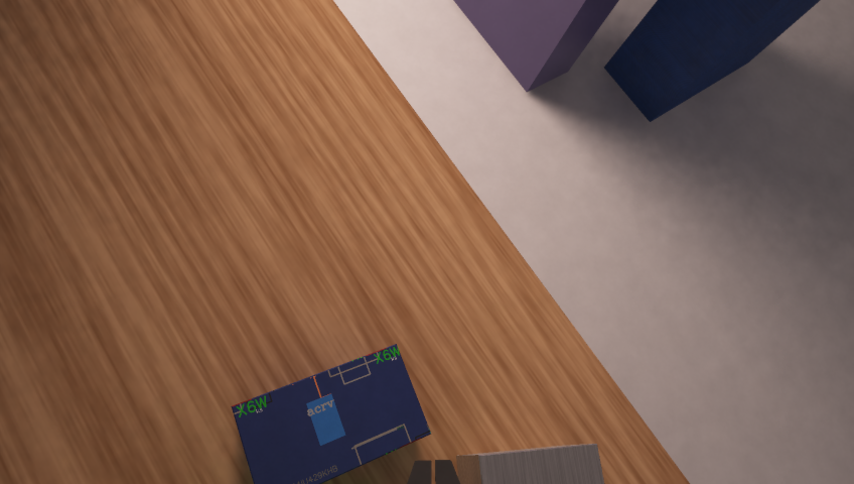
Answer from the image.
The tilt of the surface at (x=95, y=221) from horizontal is 0°.
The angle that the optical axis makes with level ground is 64°.
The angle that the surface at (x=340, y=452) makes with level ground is 0°.
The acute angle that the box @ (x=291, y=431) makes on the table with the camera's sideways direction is 23°.
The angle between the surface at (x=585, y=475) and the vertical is 90°.
